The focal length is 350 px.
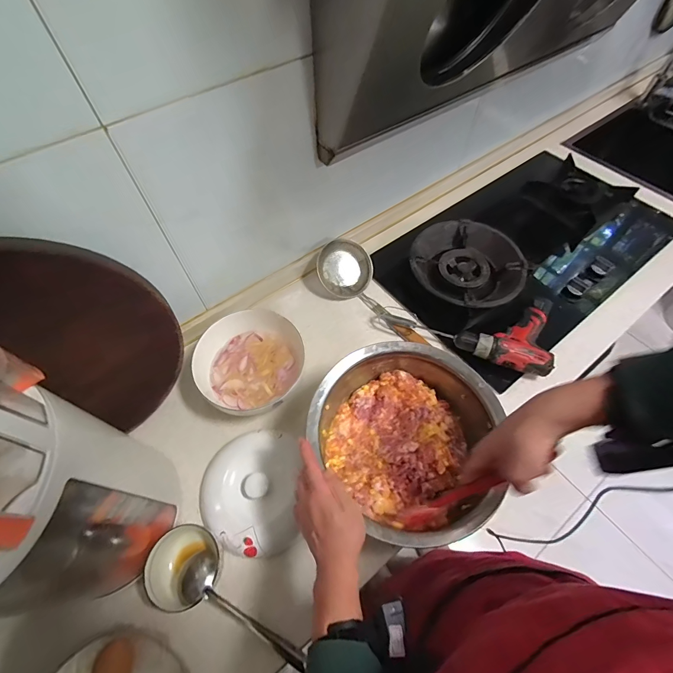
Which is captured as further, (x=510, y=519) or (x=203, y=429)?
(x=510, y=519)

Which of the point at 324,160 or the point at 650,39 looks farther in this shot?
the point at 650,39

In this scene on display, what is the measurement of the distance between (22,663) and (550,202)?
4.335 ft

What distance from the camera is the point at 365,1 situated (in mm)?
402

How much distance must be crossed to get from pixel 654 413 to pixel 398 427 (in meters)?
0.357

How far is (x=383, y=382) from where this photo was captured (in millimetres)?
621

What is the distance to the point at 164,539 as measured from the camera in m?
0.528

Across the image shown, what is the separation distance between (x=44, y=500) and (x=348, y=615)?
0.307 meters

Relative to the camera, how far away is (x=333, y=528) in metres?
0.411

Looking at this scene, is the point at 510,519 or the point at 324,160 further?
the point at 510,519

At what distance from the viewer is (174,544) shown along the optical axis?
53.3 cm

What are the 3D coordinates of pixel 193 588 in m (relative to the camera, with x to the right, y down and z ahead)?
(-0.198, 0.347, 0.481)

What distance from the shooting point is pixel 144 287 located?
1.655 ft

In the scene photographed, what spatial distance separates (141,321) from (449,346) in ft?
1.883

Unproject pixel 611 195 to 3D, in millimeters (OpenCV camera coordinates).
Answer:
(725, -371, 918)

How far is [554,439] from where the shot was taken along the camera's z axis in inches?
13.38

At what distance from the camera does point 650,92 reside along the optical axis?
1093 mm

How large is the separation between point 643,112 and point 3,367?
1.719 m

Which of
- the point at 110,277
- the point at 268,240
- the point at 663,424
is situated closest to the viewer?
the point at 663,424

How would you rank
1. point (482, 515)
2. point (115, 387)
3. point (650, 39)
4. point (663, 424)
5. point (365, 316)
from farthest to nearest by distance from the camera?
point (650, 39)
point (365, 316)
point (115, 387)
point (482, 515)
point (663, 424)

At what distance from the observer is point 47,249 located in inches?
16.68

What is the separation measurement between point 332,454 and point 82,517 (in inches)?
13.42

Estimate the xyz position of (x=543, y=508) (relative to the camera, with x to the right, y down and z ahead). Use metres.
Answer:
(0.631, 0.524, 1.063)
